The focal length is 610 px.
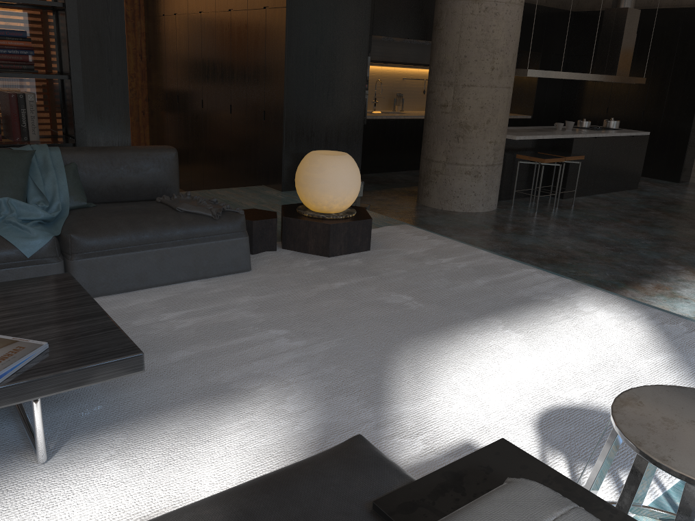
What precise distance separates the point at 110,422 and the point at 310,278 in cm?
172

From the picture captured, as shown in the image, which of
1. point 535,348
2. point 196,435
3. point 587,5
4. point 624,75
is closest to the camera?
point 196,435

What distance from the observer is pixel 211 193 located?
19.1 ft

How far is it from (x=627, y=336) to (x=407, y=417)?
4.86 feet

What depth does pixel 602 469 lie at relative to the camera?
170 centimetres

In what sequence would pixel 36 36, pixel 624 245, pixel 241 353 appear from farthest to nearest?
1. pixel 624 245
2. pixel 36 36
3. pixel 241 353

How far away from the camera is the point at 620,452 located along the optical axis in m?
2.11

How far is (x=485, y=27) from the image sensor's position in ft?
23.3

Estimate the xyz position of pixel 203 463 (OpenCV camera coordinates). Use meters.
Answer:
(-0.46, 0.64, 1.92)

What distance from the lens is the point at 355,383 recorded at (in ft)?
8.06

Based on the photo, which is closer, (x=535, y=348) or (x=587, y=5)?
(x=535, y=348)

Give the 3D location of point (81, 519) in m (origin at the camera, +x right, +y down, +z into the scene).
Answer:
(-0.72, 0.71, 1.66)

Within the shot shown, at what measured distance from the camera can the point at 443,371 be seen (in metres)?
2.61

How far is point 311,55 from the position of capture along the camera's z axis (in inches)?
231

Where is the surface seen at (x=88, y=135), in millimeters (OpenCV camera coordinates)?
(-2041, -983, 4788)

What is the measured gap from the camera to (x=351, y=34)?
608 centimetres

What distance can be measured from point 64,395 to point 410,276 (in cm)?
213

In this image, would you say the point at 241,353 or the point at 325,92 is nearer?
the point at 241,353

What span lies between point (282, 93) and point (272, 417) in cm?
424

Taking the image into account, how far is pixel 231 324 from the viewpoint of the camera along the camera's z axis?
9.63 feet

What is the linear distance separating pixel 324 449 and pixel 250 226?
7.20 ft

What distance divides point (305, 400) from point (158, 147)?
2.18m

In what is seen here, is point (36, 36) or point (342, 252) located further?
point (36, 36)
